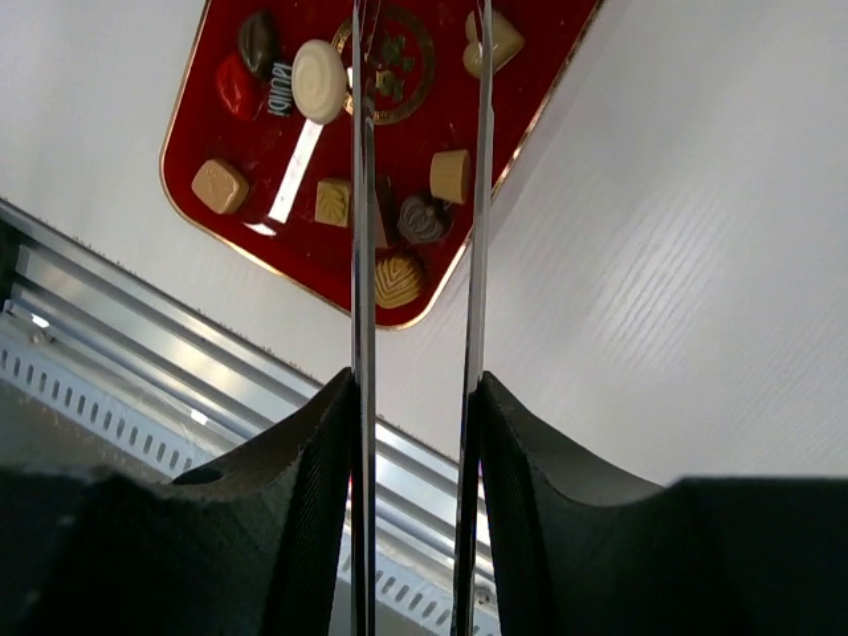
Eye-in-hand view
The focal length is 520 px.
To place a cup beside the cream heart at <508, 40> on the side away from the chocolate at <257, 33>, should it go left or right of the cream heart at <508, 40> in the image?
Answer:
right
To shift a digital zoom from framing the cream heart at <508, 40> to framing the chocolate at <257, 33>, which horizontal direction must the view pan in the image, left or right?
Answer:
left
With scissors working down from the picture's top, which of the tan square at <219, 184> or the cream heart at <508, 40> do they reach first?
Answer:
the cream heart
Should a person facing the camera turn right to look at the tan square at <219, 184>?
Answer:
yes
